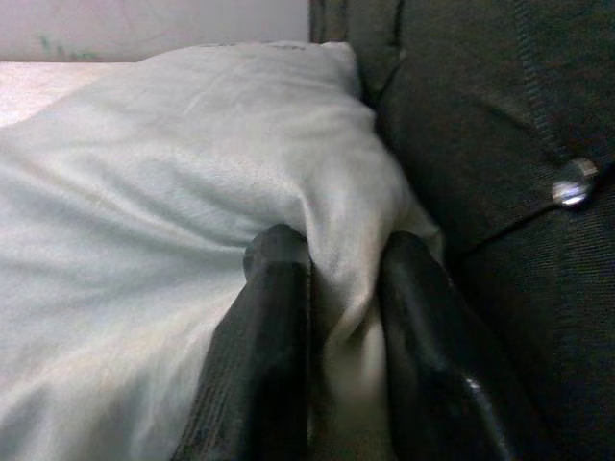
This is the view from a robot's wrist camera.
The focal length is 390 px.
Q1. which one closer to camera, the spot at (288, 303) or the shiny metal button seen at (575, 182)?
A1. the spot at (288, 303)

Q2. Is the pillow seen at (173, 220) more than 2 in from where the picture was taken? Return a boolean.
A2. true

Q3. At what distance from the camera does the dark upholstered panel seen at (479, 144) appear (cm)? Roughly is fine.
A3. around 23 cm

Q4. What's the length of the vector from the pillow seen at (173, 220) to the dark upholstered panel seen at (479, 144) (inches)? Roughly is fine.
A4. around 7 in

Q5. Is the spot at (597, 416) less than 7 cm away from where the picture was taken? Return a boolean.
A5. false

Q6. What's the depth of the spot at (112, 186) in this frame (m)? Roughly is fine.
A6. around 0.12 m

